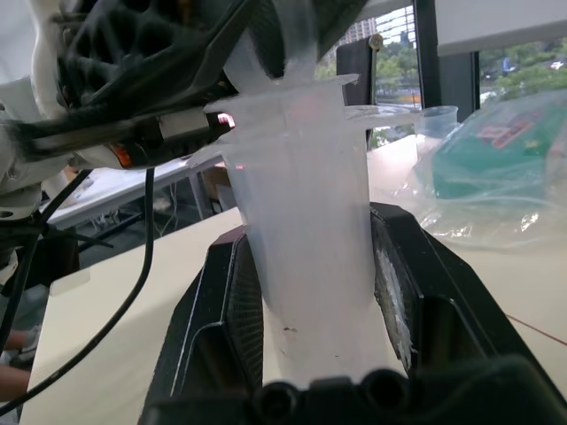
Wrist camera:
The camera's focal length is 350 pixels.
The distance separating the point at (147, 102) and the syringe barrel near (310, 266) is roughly 2 in.
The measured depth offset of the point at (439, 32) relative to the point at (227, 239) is 29 in.
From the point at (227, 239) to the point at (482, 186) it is 15 in.
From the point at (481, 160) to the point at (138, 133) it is 16 in.
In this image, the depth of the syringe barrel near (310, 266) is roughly 3 in.
